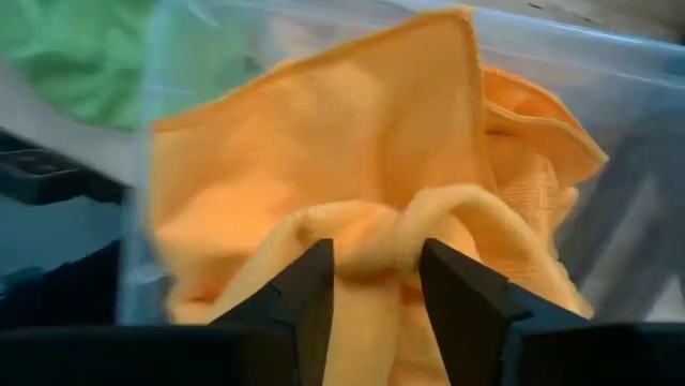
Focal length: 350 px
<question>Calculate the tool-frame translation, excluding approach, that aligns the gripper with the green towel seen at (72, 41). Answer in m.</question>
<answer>0.229 m to the left and 0.073 m up</answer>
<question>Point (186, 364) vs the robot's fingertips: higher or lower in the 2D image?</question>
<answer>lower</answer>
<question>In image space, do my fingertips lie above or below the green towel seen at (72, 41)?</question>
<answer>below</answer>
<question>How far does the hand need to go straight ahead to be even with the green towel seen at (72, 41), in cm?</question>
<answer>approx. 19.7 cm</answer>
